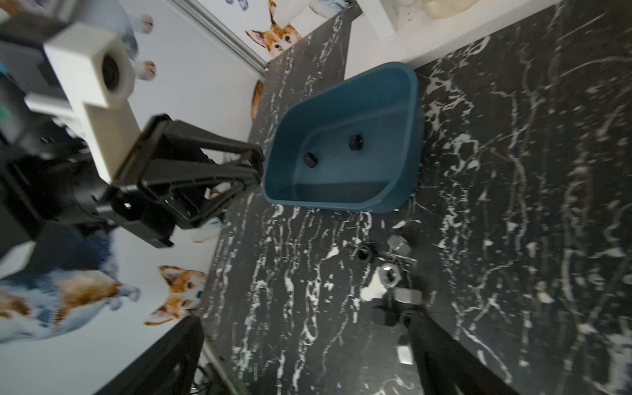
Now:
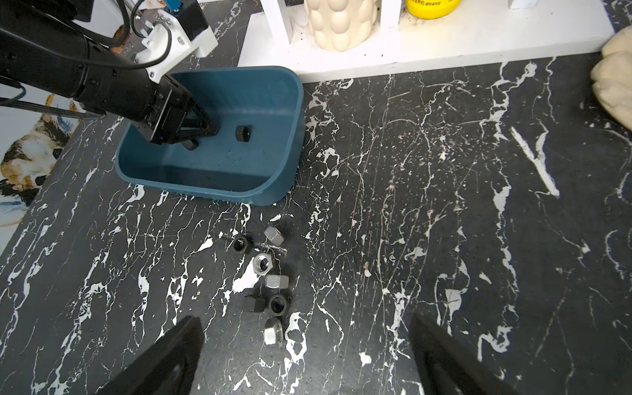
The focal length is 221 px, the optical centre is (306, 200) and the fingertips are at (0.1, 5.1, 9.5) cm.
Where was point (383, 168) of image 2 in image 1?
[560, 143]
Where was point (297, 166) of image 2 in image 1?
[418, 165]
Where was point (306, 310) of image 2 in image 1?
[449, 334]
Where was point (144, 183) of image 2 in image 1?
[281, 203]
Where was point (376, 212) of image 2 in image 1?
[552, 210]
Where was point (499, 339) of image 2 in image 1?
out of view
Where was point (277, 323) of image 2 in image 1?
[411, 342]
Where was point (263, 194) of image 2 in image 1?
[384, 201]
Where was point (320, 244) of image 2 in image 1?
[460, 254]
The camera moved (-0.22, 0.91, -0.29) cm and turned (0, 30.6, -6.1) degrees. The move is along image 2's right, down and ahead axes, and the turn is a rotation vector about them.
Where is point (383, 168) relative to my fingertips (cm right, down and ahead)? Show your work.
Match in image 1: (560, 143)
Lens distortion: small
Without the rotation = (560, 143) rotated by (0, -30.6, 6.1) degrees = (382, 174)
Parallax in y = 174 - 168 = 6 px, too small to triangulate
Depth: about 26.9 cm
Right of the camera: about 9.3 cm
Down from the camera: about -3.7 cm
From the fingertips = (right, down, depth) - fingertips = (9.3, -3.7, 26.9) - (0.1, 5.1, 9.5) = (9.2, -8.8, 17.4) cm
Between the fingers? no
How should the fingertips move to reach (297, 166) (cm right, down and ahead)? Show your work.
Match in image 1: (418, 165)
Lens distortion: small
Without the rotation = (418, 165) rotated by (0, -30.6, 6.1) degrees = (294, 174)
Parallax in y = 174 - 166 = 8 px, too small to triangulate
Depth: about 28.2 cm
Right of the camera: about -1.3 cm
Down from the camera: about -4.0 cm
From the fingertips = (right, down, depth) - fingertips = (-1.3, -4.0, 28.2) - (0.1, 5.1, 9.5) = (-1.4, -9.1, 18.7) cm
Between the fingers? no
